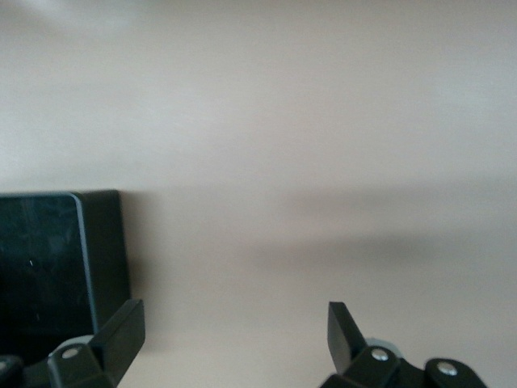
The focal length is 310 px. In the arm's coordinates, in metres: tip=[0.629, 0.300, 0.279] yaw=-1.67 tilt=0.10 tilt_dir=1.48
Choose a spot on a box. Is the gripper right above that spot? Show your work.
Box: pixel (48, 259)
Going straight down, the gripper lands at: (270, 215)
Error right in the image ≈ -0.338 m
Error up in the image ≈ -0.069 m
Image right, in the arm's axes = (cos(yaw), sin(yaw)) = (cos(-1.67), sin(-1.67)) = (-0.099, -0.995)
Image up, in the arm's axes = (-sin(yaw), cos(yaw)) = (0.995, -0.099)
Move = error right × image right + error up × image up = -0.338 × (-0.099, -0.995) + (-0.069) × (0.995, -0.099) = (-0.035, 0.343) m
Target = tip + move = (0.629, 0.300) + (-0.035, 0.343) = (0.594, 0.643) m
Distance to move = √((-0.035)² + 0.343²) = 0.345 m
Lined up (within 0.02 m)? 0.345 ≥ 0.02, so no
